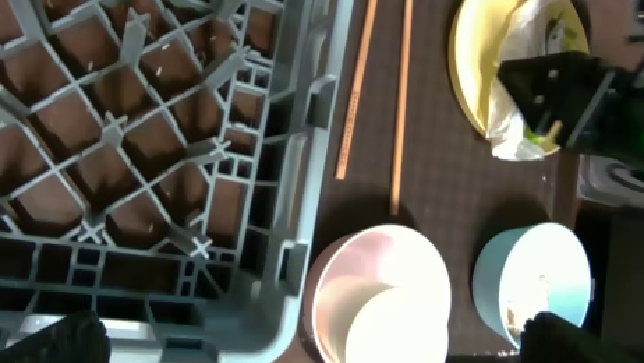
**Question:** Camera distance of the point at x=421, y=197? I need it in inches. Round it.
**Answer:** 16 inches

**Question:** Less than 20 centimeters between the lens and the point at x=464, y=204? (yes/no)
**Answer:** No

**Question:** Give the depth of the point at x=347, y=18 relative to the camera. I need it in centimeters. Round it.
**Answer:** 27 centimeters

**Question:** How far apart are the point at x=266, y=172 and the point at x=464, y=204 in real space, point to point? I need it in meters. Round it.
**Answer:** 0.20 meters

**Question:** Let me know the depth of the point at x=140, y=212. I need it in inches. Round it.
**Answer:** 12 inches

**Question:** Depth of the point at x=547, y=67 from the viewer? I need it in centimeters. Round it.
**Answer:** 36 centimeters

